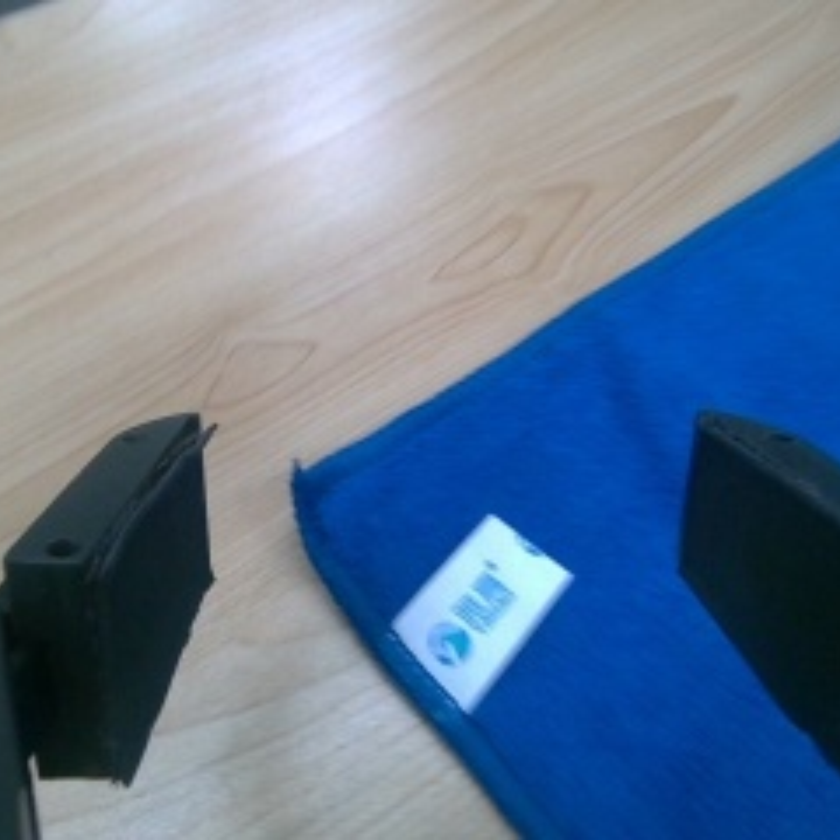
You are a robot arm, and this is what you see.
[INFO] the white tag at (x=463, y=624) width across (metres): 0.020
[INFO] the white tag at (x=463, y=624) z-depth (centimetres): 15.0
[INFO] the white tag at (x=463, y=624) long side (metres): 0.034
